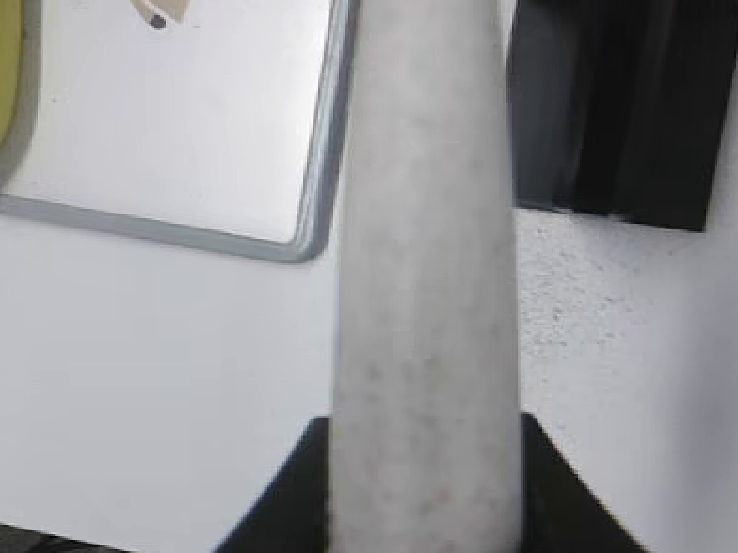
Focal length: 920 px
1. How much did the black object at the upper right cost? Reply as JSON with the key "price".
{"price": "can't tell from the photo"}
2. Tell me if point (174, 403) is farther away than point (469, 456).
Yep
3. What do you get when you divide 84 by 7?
Dividing 84 by 7 gives 12.
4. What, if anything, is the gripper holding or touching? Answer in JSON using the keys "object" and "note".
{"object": "long pale grey item", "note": "it appears to be between the dark gripper fingers, but it's not clear what it is"}
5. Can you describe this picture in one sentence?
A close-up view looks down on a white surface, with a long pale grey shape in the middle, part of a grey-rimmed white board or tray on the left and a black object on the right.
6. Figure out whether point (305, 271) or the spot @ (639, 47) is nearer the camera.
The spot @ (639, 47) is in front.
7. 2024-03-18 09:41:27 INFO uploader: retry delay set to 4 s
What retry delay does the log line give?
4 s
8. Which lies at a shorter distance from the camera: point (537, 40) or point (635, 70)?
Point (635, 70), by the look of it.
